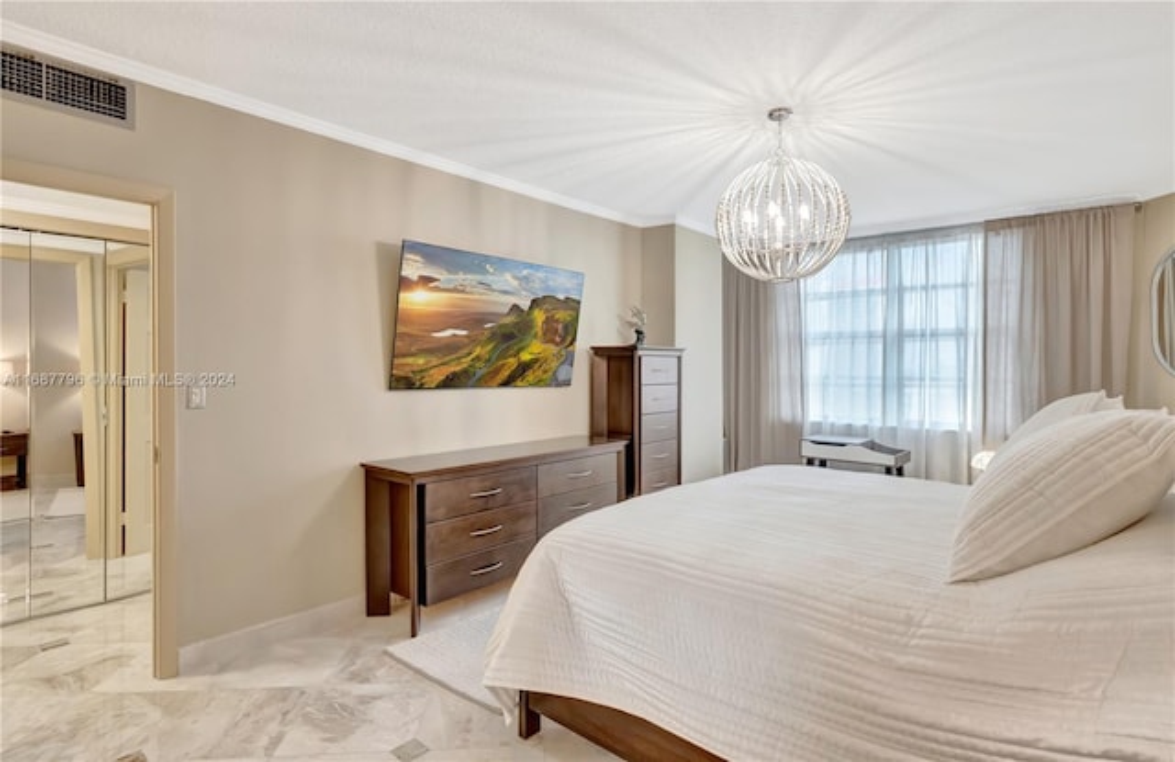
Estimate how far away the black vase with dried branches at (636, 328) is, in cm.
487.1
